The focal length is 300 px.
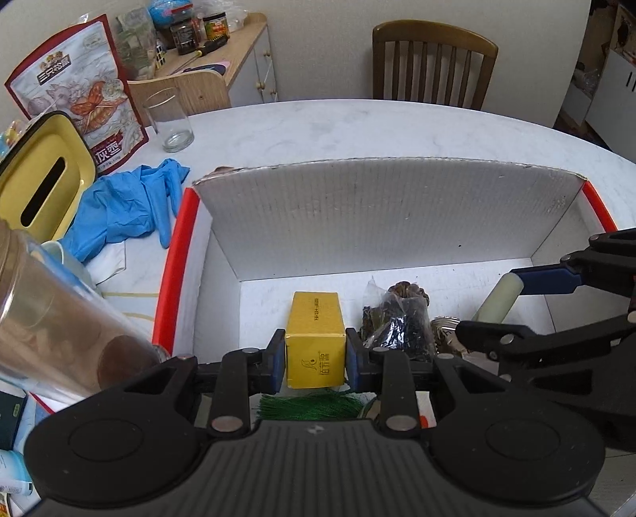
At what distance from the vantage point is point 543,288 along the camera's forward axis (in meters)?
0.14

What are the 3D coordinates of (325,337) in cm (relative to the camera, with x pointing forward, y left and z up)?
(13.2, -0.5, -3.3)

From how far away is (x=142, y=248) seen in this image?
0.888 ft

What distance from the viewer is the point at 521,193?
16.6 cm

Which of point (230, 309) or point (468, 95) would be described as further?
point (468, 95)

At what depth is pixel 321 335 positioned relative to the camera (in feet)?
0.43

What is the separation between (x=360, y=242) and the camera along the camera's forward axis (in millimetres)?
209

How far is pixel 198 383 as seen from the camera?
0.283ft

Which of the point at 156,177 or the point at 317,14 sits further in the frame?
the point at 317,14

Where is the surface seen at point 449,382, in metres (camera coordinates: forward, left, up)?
(0.076, -0.040, -0.035)

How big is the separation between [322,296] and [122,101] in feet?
1.27

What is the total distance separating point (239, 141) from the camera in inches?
13.91

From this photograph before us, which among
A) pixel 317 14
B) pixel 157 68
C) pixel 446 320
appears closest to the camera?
pixel 446 320

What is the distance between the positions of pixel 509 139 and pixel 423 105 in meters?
0.14

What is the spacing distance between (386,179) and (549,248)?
0.576 ft

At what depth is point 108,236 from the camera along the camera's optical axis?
0.26 meters

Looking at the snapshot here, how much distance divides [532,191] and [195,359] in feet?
0.73

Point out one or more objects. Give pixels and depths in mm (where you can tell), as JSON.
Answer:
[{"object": "dark plastic bag", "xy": [397, 322], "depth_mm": 181}, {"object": "yellow tissue holder", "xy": [40, 186]}, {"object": "clear jar", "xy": [47, 325]}, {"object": "snack bag", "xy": [80, 87]}, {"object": "wooden chair", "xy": [435, 34], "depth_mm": 691}, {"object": "drinking glass", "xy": [169, 121]}]
